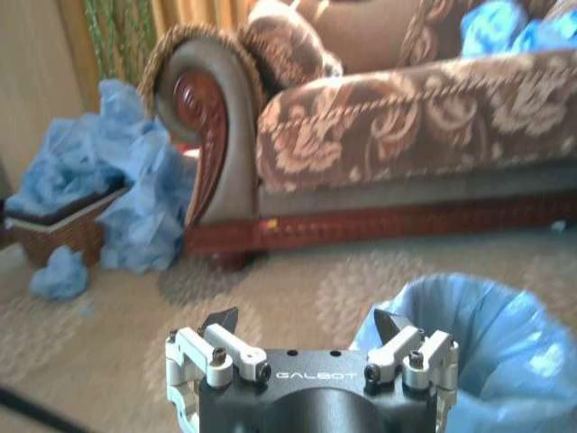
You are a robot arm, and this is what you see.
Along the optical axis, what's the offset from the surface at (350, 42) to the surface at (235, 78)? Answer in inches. -26.0 inches
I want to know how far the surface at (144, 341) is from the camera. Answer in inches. 33.7 inches
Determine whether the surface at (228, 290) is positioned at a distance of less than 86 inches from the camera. yep
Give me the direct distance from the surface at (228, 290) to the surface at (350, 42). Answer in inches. 44.9 inches
